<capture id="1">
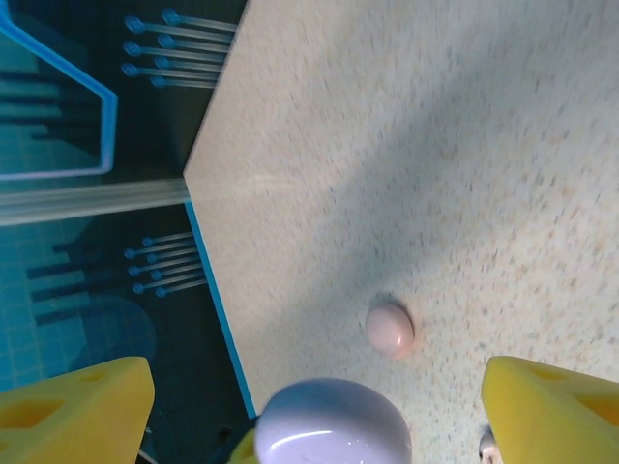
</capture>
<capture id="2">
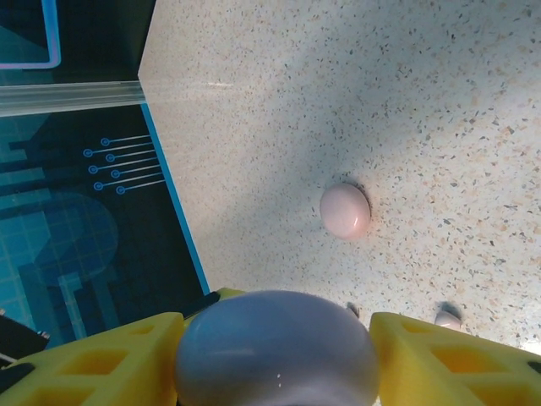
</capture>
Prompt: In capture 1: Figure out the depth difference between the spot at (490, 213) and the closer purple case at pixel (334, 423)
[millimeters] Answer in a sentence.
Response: Relative to the purple case at pixel (334, 423), the spot at (490, 213) is further back by 147 millimetres.

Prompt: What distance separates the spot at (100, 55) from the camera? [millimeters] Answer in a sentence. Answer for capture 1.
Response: The camera is separated from the spot at (100, 55) by 470 millimetres.

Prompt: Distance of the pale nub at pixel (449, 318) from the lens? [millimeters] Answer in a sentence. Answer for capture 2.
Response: The pale nub at pixel (449, 318) has a depth from the camera of 231 millimetres.

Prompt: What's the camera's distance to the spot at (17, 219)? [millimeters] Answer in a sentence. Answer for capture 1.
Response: Measured from the camera, the spot at (17, 219) is 683 millimetres away.

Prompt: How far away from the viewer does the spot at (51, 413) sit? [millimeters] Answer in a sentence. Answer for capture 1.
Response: The camera depth at the spot at (51, 413) is 66 millimetres.

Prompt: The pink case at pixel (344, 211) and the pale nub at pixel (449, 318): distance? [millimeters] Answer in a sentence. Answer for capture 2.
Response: The pink case at pixel (344, 211) and the pale nub at pixel (449, 318) sit about 108 millimetres from each other.

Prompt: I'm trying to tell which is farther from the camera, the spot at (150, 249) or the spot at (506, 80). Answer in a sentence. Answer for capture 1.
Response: Comparing how far the spot at (150, 249) and the spot at (506, 80) are from the camera, the farther is the spot at (150, 249).

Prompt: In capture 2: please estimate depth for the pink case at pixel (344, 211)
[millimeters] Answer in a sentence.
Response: The distance from the camera to the pink case at pixel (344, 211) is 273 millimetres.

